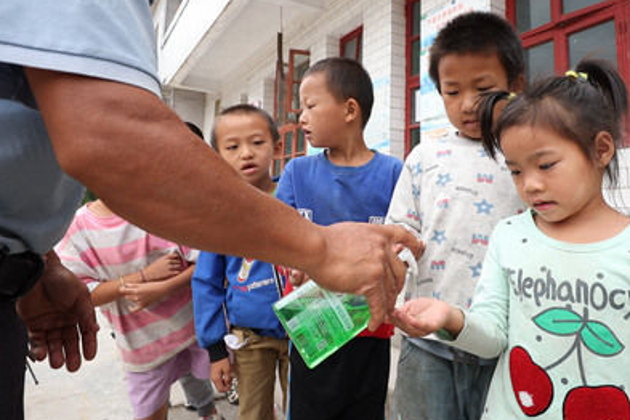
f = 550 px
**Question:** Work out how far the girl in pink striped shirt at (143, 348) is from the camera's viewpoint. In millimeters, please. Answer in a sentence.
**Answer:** The girl in pink striped shirt at (143, 348) sits about 1431 millimetres away.

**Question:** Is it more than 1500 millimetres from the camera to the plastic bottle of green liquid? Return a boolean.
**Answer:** False

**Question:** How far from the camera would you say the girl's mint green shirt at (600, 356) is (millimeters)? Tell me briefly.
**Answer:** 812 millimetres from the camera.

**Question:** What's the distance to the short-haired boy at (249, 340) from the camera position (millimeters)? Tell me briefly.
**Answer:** Looks like 1292 millimetres.

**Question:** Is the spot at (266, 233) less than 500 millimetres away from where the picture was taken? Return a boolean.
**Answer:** False

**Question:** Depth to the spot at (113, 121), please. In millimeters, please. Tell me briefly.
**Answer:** 588 millimetres.

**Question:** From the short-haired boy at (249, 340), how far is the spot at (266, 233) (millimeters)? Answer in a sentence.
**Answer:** My estimate is 705 millimetres.

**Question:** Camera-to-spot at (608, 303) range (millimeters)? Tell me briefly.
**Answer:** Approximately 818 millimetres.

